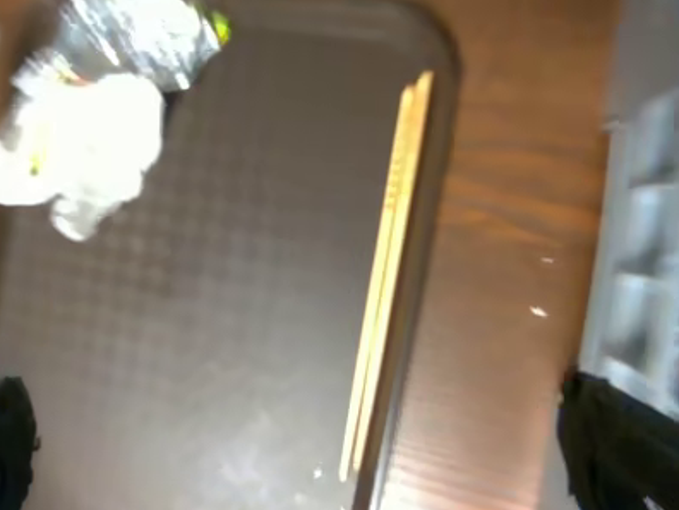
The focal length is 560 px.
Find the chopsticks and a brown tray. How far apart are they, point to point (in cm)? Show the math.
Chopsticks: pixel (390, 273), depth ≈ 33.2 cm
Brown tray: pixel (204, 309), depth ≈ 36.0 cm
Offset in the image plane ≈ 11.7 cm
Depth offset = 36.0 - 33.2 = 2.8 cm
Distance = √(offset in the image plane² + depth offset²) = √(11.7² + 2.8²) = 12.0 cm
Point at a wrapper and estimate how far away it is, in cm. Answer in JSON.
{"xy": [136, 26], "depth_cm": 34.4}
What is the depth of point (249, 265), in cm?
35.2
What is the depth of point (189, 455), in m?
0.365
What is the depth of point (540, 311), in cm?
31.6
